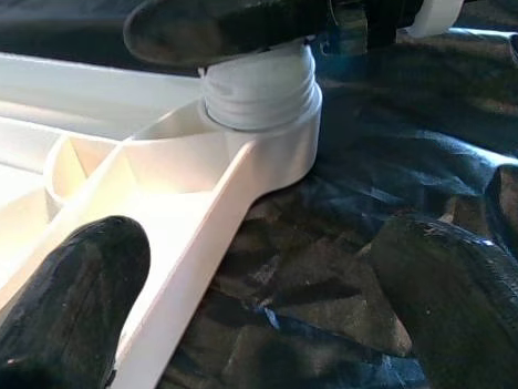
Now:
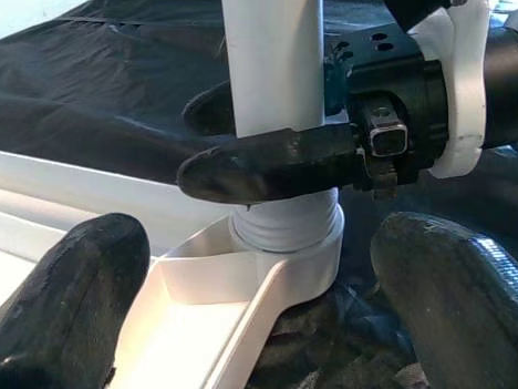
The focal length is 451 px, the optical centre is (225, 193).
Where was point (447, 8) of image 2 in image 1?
out of view
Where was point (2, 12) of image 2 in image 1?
out of view
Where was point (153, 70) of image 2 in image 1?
out of view
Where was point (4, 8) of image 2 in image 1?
out of view
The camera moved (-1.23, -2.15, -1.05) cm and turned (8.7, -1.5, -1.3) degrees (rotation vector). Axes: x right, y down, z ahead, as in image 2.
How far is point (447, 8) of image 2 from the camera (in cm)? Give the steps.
Match in image 1: out of view, so can't triangulate
Depth ≈ 15.8 cm
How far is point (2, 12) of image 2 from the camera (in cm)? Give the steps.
Match in image 1: out of view, so can't triangulate
Depth ≈ 68.9 cm
